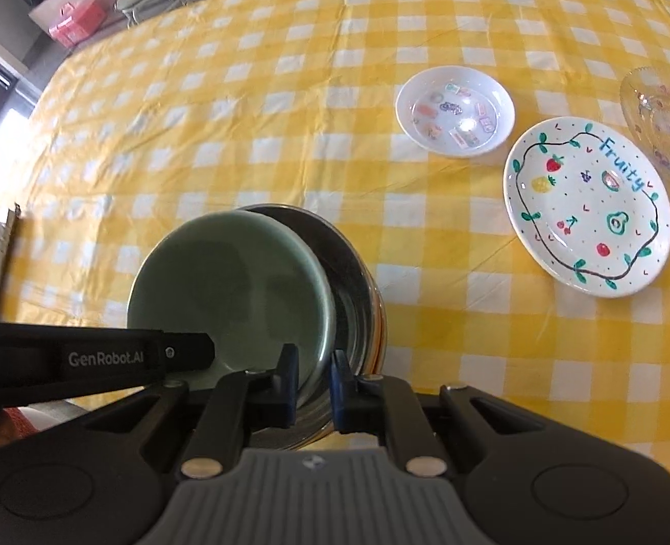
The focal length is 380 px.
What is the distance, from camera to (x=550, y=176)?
0.796ft

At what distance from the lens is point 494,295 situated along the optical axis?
0.779 feet

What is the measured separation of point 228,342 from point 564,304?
0.683ft

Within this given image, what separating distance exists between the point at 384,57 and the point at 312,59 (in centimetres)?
7.3

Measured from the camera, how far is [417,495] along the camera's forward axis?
0.050m

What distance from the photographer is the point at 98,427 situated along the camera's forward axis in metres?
0.066

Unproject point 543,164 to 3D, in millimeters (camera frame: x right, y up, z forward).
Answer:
(155, 79, 246)

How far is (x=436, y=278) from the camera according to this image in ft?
0.821

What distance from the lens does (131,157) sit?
0.365 meters

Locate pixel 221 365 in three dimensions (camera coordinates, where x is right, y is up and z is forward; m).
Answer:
(-0.053, -0.044, 0.170)

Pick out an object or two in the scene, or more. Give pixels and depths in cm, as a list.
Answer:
- larger steel bowl (351, 280): 15.3 cm
- pale green bowl (230, 280): 17.1 cm

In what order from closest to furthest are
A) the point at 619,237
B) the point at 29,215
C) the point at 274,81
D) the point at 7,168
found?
1. the point at 619,237
2. the point at 274,81
3. the point at 29,215
4. the point at 7,168

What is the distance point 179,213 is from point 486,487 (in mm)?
327

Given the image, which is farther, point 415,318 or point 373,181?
point 373,181

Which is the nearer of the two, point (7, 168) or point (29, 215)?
point (29, 215)

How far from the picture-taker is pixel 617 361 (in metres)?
0.201

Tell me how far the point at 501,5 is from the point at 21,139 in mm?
777

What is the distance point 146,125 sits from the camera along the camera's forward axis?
1.232 ft
